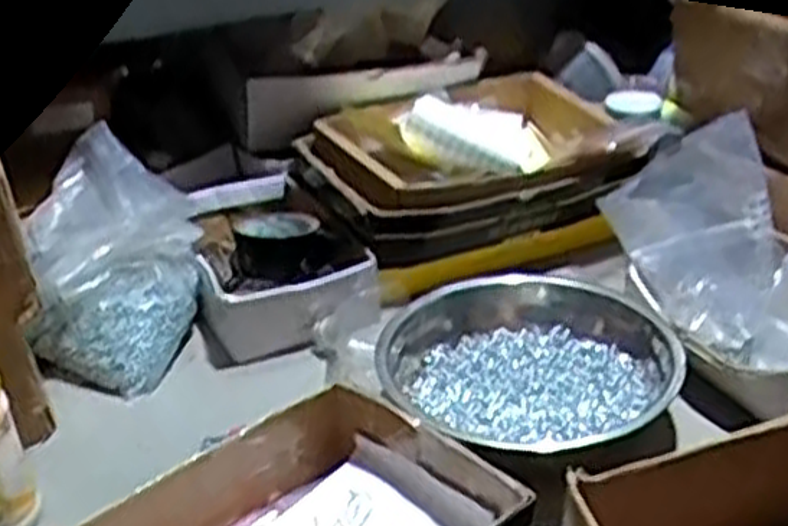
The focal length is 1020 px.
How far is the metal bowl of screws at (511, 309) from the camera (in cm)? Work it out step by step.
Edge pixels: (374, 348), (686, 370)
Physical size ≈ 26.9 cm
Apparent size = sqrt((686 - 374)^2 + (370 - 348)^2) = 313 px
Depth = focal length * physical size / apparent size = 1020 * 26.9 / 313 = 87.7 cm
